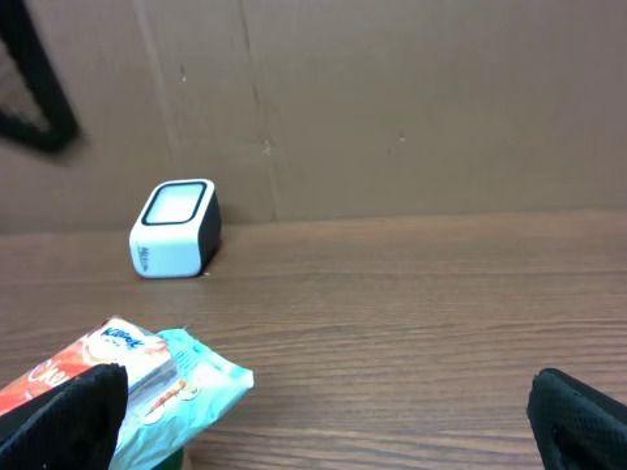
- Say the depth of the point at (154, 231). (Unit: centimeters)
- 51 centimeters from the camera.
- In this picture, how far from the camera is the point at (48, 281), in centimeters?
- Estimated at 57 centimeters.
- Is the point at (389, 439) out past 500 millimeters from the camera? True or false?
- False
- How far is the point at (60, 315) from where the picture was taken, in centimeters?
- Roughly 48 centimeters from the viewpoint.
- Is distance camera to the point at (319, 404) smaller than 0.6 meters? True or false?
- True
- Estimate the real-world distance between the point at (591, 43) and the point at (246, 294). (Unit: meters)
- They're about 0.50 meters apart.
